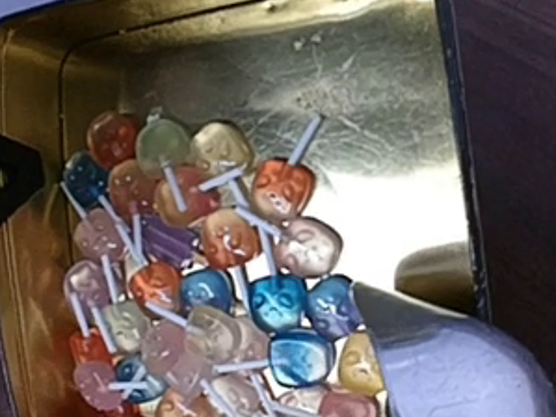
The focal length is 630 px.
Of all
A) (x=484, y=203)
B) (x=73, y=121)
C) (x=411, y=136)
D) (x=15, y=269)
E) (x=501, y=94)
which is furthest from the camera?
(x=501, y=94)

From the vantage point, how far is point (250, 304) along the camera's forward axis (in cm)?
22.9

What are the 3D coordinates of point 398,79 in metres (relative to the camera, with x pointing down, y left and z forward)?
(-0.044, -0.041, 0.210)

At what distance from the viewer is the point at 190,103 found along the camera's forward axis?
0.241 m

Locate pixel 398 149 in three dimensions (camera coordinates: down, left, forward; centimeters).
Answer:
(-2.0, -4.1, 21.2)

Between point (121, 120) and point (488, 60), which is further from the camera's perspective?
point (488, 60)

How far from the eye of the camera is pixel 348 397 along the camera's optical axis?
0.708 feet

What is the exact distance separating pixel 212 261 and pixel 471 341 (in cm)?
13.1

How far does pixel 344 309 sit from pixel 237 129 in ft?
0.250

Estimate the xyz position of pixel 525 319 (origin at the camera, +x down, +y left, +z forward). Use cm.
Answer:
(4.8, -10.3, 25.1)

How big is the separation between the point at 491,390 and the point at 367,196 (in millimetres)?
117

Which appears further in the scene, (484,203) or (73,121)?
(484,203)

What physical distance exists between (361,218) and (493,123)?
119 mm

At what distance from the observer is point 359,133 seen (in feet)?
0.711

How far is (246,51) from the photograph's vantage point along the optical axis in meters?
0.231

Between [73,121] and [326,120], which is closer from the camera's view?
[326,120]

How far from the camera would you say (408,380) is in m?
0.112

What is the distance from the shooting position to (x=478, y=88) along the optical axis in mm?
310

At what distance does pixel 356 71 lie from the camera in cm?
21.5

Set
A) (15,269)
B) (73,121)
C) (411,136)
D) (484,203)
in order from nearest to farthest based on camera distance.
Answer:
1. (411,136)
2. (15,269)
3. (73,121)
4. (484,203)

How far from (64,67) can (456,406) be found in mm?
215

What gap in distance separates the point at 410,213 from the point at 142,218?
103 mm

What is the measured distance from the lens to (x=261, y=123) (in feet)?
0.757
